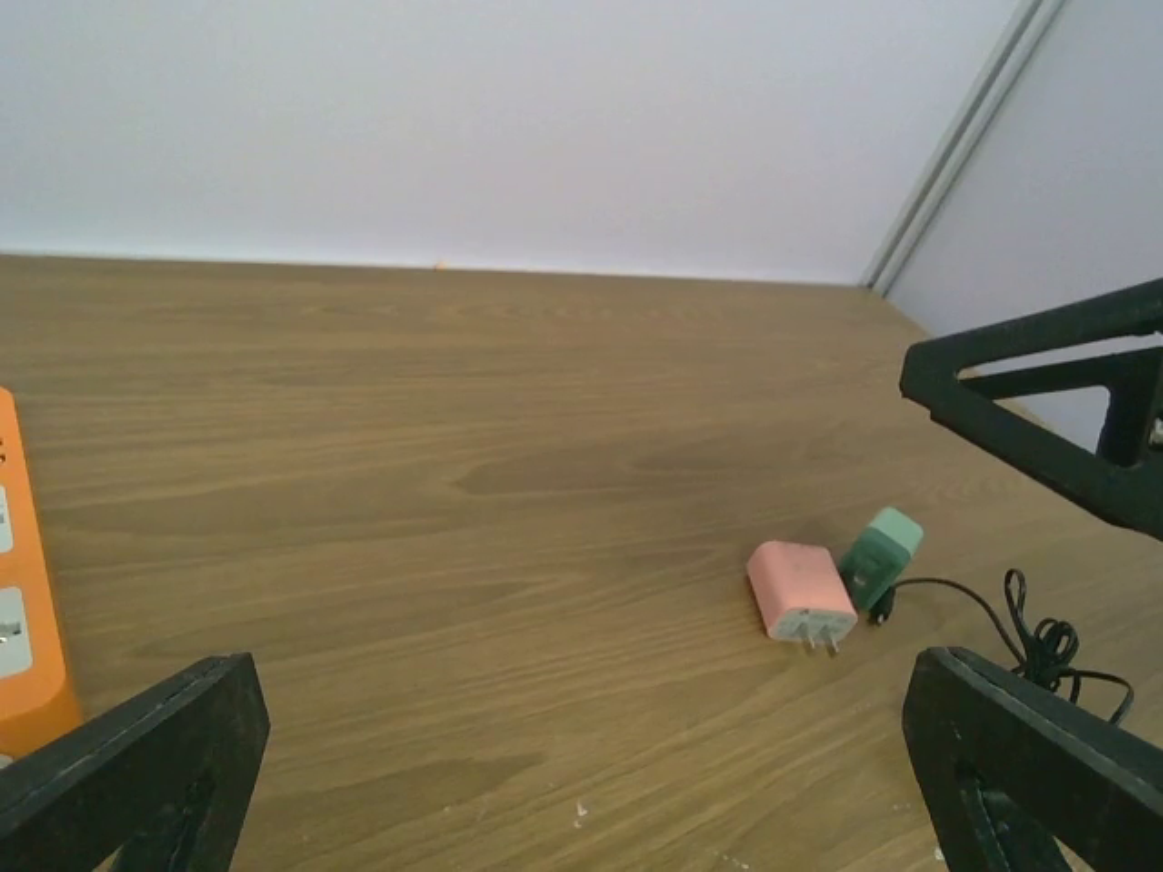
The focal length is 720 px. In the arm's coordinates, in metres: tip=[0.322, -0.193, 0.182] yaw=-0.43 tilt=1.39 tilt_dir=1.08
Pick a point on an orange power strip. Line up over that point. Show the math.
Orange power strip: at (39, 700)
Spot straight below the gripper: below the picture
Error right in the picture ≈ -0.123 m
Error up in the picture ≈ 0.066 m
Picture right, in the arm's axes = (cos(yaw), sin(yaw)) = (cos(-0.43), sin(-0.43)) = (0.909, -0.417)
Picture up, in the arm's axes = (-sin(yaw), cos(yaw)) = (0.417, 0.909)
Move = error right · picture right + error up · picture up = -0.123 · (0.909, -0.417) + 0.066 · (0.417, 0.909) = (-0.084, 0.111) m
Goal = tip + move = (0.322, -0.193) + (-0.084, 0.111) = (0.238, -0.082) m
Length of the move = √((-0.084)² + 0.111²) = 0.139 m
Lined up before moving (within 0.02 m)? 0.139 ≥ 0.02, so no
